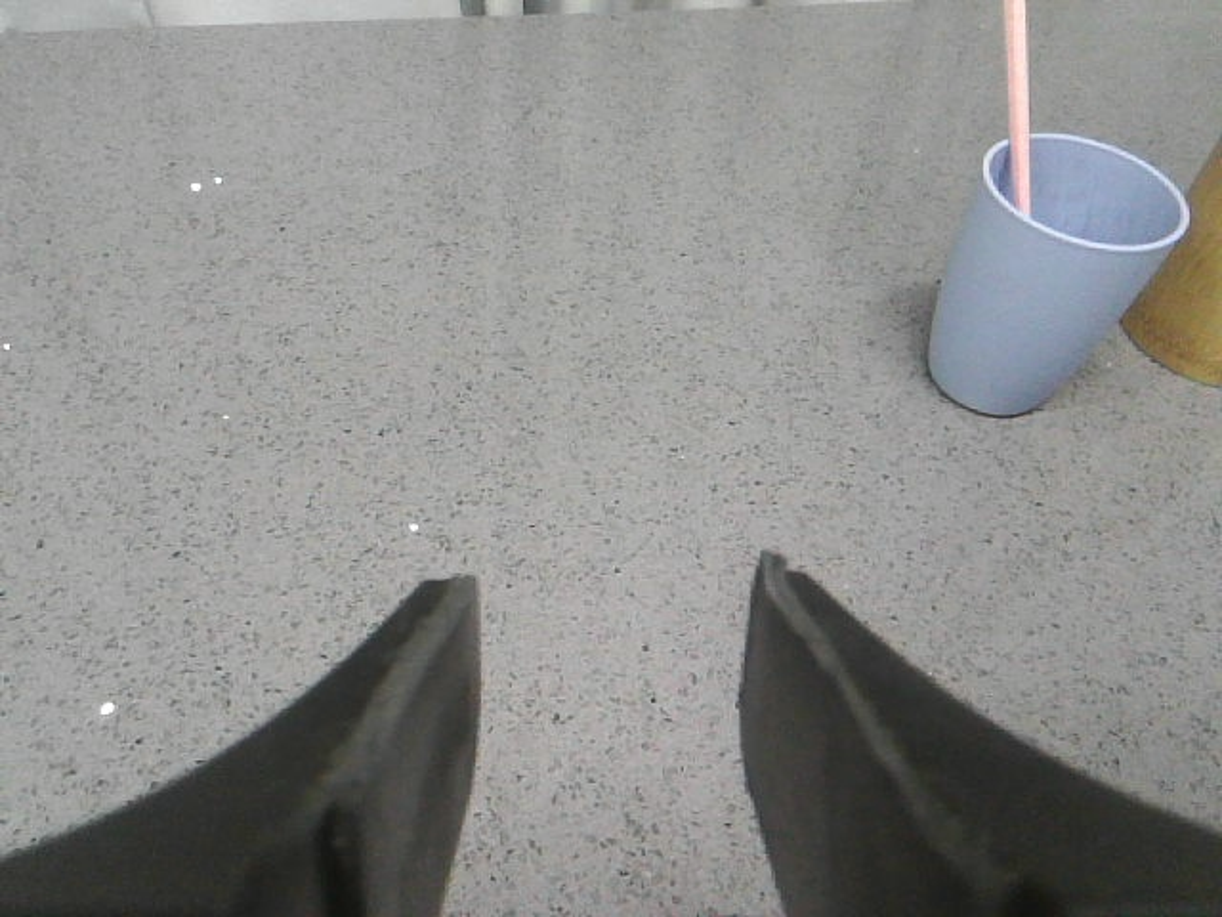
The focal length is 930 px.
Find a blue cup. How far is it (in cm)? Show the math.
Position in the image: (1037, 285)
Endpoints: (966, 218), (1110, 326)
Apparent size = √((1110 - 966)² + (326 - 218)²) = 180 px
Actual size ≈ 7.0 cm
Distance from the camera = focal length · actual size / apparent size = 930 · 7.0 / 180 = 36.2 cm
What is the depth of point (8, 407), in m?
0.384
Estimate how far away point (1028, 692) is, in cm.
33.5
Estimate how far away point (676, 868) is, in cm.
28.6
